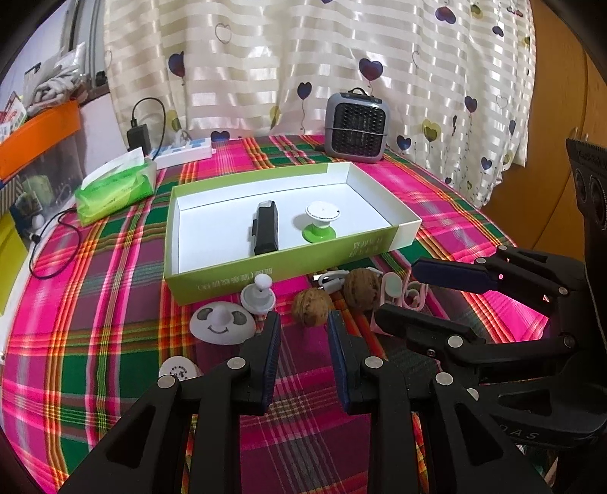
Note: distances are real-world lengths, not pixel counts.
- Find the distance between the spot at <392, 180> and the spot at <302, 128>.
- 29.3 cm
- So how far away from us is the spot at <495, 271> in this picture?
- 10.8 cm
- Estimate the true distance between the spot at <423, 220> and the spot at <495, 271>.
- 19.0 cm
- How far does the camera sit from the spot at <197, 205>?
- 26.1 cm
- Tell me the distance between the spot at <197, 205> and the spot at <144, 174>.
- 10.9 cm
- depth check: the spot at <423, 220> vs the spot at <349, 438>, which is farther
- the spot at <423, 220>
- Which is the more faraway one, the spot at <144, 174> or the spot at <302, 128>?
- the spot at <302, 128>
